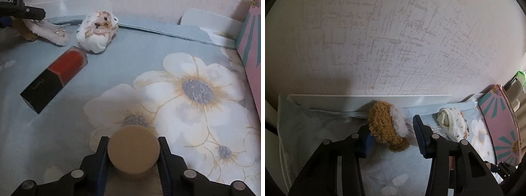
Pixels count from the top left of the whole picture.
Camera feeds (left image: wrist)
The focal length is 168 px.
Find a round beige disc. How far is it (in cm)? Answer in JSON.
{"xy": [133, 153], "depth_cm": 9.8}
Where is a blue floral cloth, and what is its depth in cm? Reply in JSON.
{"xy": [186, 82], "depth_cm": 17.8}
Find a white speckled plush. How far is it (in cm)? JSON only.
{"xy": [98, 32], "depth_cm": 17.4}
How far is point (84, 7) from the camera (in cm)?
22.1
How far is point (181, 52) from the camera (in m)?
0.210
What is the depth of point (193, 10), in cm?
21.3
